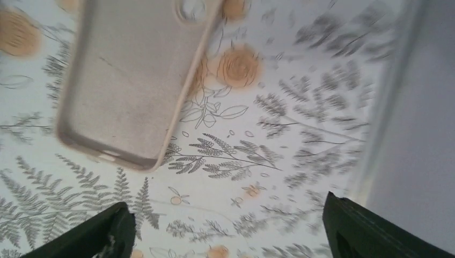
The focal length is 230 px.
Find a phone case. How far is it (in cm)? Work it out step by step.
Pixel: (138, 49)
Opposite edges: (71, 60), (189, 87)
Size in the image = sqrt((189 - 71)**2 + (87 - 60)**2) = 121 px
Actual size ~ 8.0 cm
Depth = focal length * actual size / size in the image = 230 * 8.0 / 121 = 15.2 cm
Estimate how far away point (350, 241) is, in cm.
8.1
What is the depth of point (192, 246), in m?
0.203
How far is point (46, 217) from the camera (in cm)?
18.8
